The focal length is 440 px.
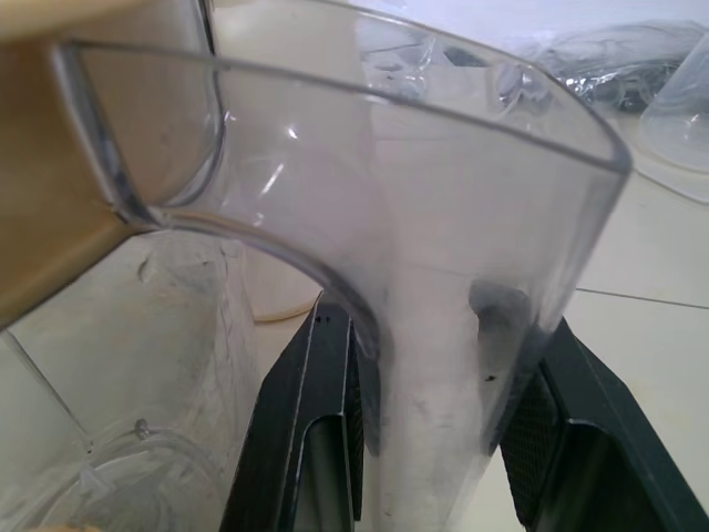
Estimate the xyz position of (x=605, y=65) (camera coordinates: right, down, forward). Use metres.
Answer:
(0.249, -0.194, 0.421)

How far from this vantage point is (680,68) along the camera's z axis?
0.373m

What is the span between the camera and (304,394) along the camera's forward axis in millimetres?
62

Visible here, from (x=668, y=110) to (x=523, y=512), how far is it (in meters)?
0.450

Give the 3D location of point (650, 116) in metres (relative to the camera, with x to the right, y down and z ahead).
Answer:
(0.272, -0.133, 0.390)

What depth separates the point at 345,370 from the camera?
66mm

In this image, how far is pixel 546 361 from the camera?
0.069 metres

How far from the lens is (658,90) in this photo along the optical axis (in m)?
0.386

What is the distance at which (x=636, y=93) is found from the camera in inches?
15.39

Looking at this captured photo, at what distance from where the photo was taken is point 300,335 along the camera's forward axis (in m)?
0.071

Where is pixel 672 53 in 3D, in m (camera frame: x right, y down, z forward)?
(0.275, -0.180, 0.368)

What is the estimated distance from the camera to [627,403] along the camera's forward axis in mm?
64

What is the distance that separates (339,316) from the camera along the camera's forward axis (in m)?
0.074
